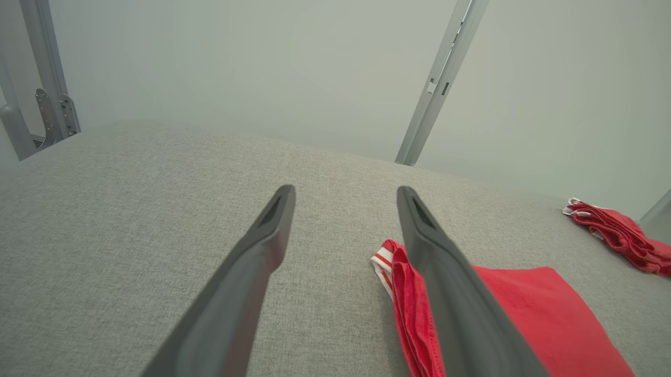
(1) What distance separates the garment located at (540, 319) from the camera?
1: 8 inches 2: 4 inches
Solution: 1
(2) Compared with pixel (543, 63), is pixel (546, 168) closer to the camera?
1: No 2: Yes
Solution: 1
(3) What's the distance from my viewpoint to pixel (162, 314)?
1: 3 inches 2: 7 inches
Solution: 2
